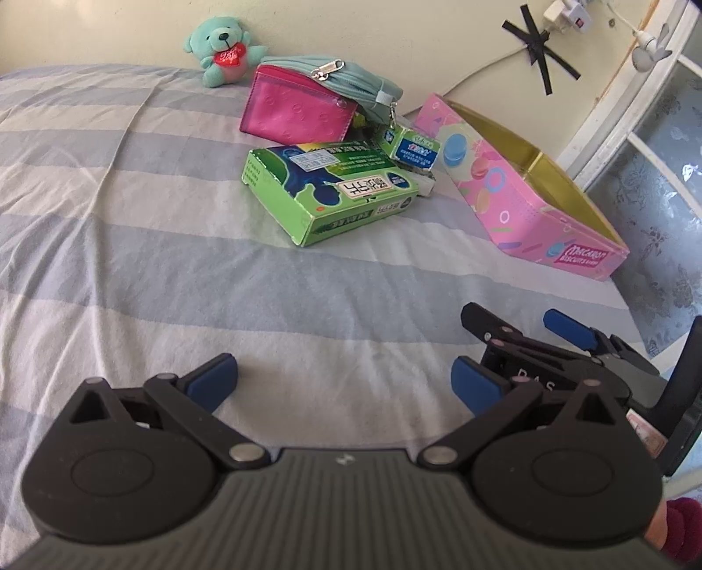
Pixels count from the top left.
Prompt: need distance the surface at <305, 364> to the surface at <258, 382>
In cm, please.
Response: Roughly 2.6 cm.

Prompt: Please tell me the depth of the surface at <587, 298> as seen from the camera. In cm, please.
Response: Approximately 34.2 cm.

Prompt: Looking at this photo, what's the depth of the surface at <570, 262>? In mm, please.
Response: The depth is 343 mm.

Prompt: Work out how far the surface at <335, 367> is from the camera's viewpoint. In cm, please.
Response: I'd estimate 16.4 cm.

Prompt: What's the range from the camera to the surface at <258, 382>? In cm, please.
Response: Looks like 14.4 cm.

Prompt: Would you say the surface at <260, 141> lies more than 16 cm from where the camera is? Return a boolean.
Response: true

